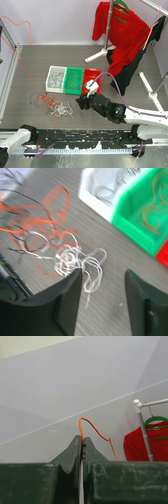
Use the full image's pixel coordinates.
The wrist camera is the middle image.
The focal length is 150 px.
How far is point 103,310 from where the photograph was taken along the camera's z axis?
0.295m

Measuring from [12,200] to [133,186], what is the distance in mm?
408

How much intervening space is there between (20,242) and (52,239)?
0.320ft

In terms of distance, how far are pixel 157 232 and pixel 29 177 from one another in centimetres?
46.9

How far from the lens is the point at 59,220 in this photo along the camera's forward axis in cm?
42.6

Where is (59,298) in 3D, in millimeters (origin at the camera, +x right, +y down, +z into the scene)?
(-12, 24, 80)

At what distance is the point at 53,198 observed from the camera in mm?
469

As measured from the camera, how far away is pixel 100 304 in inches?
11.86

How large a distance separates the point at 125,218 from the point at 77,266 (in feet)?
0.505

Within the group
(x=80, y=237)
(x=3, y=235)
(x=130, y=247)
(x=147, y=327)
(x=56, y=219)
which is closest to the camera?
(x=147, y=327)

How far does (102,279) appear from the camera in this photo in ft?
1.046

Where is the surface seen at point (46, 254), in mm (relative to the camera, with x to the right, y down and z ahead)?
(-91, 7, 396)

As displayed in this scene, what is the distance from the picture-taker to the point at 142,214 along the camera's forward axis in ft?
1.110

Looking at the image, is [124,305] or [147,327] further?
[124,305]

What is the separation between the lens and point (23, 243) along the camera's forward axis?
0.438m

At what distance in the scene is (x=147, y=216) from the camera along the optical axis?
33.2 centimetres

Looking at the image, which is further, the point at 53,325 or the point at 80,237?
the point at 80,237
